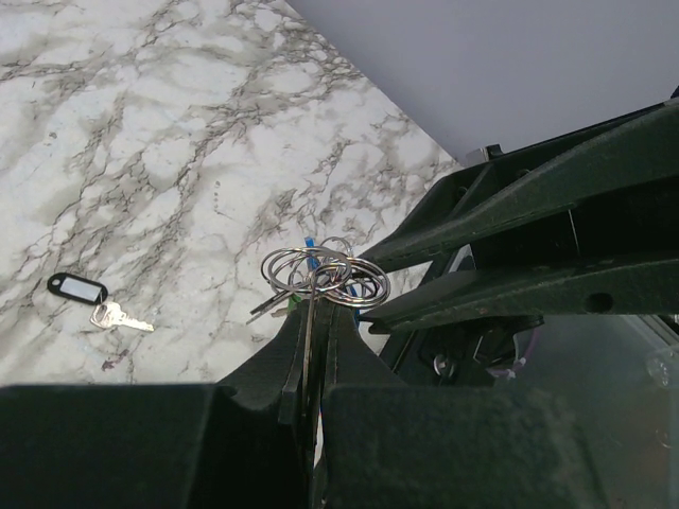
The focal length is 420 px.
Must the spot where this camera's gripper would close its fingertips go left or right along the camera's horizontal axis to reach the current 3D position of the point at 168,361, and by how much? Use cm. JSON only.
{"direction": "left", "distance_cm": 15.5}

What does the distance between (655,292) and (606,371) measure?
0.654 meters

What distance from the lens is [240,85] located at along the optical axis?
1.863ft

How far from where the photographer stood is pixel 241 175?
50.6cm

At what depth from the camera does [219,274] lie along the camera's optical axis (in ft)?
1.445

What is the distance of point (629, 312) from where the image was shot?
0.463 ft

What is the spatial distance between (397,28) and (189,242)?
0.488 metres

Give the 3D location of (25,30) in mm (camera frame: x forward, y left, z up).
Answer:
(454, 349, 253)

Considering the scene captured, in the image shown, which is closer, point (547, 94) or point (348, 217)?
point (348, 217)

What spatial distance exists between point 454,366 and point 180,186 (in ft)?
1.294

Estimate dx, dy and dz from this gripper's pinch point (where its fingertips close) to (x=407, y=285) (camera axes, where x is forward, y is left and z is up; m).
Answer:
(0.408, -0.093, -0.016)

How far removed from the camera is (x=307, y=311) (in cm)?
13.1

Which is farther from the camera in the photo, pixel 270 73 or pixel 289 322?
pixel 270 73

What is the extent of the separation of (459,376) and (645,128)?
0.443 m

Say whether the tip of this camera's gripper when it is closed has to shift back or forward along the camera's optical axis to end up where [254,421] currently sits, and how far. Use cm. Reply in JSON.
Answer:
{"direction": "back", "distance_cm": 10.5}

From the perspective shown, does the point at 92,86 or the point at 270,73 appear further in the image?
the point at 270,73

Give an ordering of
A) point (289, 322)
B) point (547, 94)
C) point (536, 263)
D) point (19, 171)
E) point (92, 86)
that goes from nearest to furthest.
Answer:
point (289, 322) → point (536, 263) → point (19, 171) → point (92, 86) → point (547, 94)

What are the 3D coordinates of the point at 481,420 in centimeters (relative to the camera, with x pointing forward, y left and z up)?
(3.2, -1.1, -1.2)

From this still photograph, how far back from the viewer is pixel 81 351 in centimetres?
35.4

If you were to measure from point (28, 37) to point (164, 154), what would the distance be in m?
0.190

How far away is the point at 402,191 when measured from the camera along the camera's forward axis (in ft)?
2.071

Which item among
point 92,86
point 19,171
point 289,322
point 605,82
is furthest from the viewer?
point 605,82

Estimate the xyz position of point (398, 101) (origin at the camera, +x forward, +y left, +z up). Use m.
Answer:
(0.743, -0.099, 0.284)

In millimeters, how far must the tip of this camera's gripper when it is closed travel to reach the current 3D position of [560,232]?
101

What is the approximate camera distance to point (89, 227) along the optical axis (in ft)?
1.309

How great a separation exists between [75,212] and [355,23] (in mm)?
534

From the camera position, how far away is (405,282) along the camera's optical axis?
558mm
